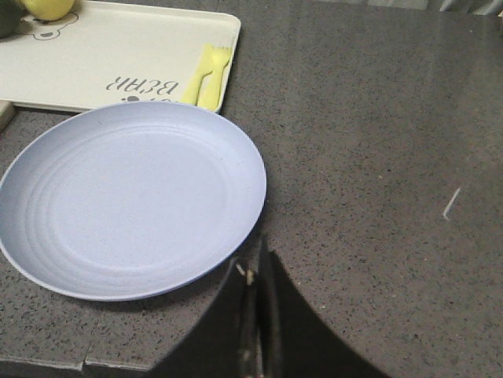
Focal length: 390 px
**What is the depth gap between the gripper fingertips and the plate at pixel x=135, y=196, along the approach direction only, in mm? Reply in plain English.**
The axial distance from the jaws to the plate at pixel x=135, y=196 is 237 mm.

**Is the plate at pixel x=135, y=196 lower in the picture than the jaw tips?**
No.

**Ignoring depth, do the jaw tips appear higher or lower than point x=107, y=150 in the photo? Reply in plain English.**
The jaw tips are lower in the photo.

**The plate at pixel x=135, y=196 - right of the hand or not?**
no

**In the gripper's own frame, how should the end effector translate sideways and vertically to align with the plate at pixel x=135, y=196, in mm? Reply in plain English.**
In the gripper's frame, pointing the fingers straight at the plate at pixel x=135, y=196 calls for a shift of 111 mm left and 71 mm down.

